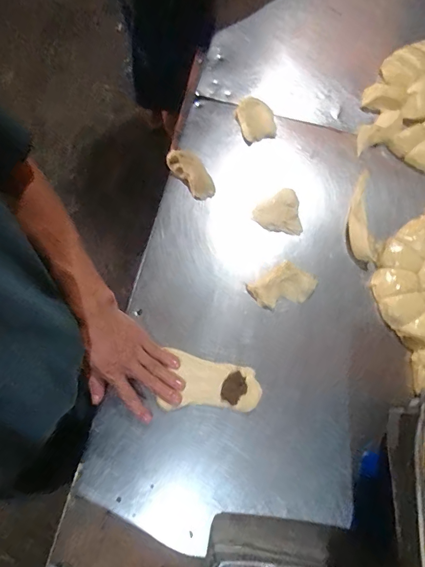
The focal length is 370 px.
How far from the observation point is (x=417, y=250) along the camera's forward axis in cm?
57.9

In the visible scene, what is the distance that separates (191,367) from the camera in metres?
0.535

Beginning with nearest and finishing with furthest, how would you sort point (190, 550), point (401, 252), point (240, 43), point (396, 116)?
point (190, 550) → point (401, 252) → point (396, 116) → point (240, 43)

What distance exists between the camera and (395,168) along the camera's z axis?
0.652 metres

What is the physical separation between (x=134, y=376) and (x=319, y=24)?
0.761m

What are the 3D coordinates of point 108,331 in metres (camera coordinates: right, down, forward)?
(-0.135, 0.062, 0.481)

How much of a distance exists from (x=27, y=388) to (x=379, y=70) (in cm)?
77.0

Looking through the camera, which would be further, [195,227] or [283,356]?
[195,227]

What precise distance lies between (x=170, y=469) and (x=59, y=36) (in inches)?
93.58

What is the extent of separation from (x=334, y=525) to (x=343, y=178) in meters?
0.520

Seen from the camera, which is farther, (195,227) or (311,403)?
(195,227)

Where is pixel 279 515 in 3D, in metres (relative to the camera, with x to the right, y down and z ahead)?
(0.089, 0.307, 0.490)

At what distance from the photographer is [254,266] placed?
0.575 meters

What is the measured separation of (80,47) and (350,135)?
1.983m

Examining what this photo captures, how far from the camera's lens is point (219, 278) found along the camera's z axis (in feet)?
1.897

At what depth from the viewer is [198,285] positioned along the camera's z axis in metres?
0.580

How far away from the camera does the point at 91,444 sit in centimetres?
51.0

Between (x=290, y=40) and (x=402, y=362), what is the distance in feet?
2.088

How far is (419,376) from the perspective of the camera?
0.537 m

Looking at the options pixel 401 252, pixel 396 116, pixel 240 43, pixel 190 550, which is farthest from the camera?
pixel 240 43

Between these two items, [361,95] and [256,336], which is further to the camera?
[361,95]

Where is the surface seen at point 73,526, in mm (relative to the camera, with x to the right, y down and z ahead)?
(-180, 314, 480)

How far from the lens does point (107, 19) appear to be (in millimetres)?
1922
